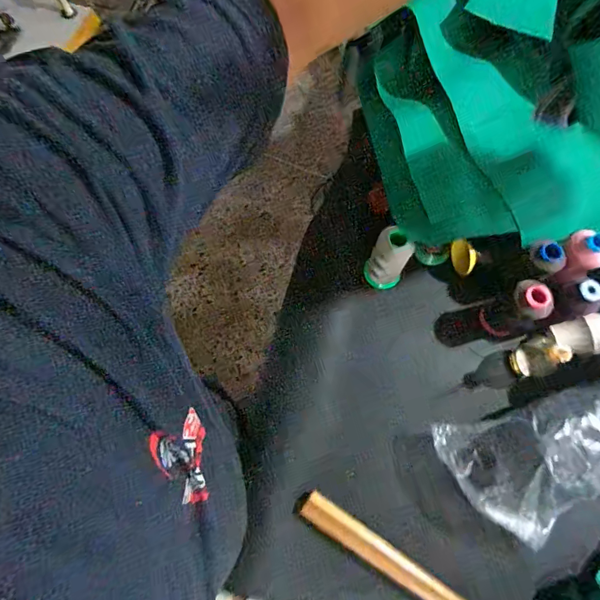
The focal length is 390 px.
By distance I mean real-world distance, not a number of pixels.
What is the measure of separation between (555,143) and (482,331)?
292 millimetres

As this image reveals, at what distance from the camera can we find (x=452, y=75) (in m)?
0.56

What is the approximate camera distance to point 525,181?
54.7 centimetres

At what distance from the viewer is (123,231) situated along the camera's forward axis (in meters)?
0.43

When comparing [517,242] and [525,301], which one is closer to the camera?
[525,301]

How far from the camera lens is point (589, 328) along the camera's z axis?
55.1 centimetres

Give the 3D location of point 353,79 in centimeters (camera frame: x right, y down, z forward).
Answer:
(7.4, -30.5, 53.0)

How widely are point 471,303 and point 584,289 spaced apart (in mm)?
159

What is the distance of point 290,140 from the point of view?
0.56 m

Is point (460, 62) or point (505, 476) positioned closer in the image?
point (505, 476)

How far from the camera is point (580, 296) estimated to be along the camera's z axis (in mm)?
510

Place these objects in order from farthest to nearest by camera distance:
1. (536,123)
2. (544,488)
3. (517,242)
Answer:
(517,242) > (536,123) > (544,488)

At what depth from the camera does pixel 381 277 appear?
603mm

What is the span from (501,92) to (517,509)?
0.56m

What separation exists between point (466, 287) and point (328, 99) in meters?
0.36

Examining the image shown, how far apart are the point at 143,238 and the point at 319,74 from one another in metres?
0.32

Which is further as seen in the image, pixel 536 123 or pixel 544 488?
pixel 536 123

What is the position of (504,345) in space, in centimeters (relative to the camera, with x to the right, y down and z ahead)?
(32.5, 7.2, 60.5)

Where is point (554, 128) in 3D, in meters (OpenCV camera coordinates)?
(0.343, -0.231, 0.505)

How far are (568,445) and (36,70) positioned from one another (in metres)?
0.62

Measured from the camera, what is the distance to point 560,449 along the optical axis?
1.508 ft

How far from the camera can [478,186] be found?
574mm

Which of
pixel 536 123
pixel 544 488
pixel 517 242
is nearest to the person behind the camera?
pixel 544 488
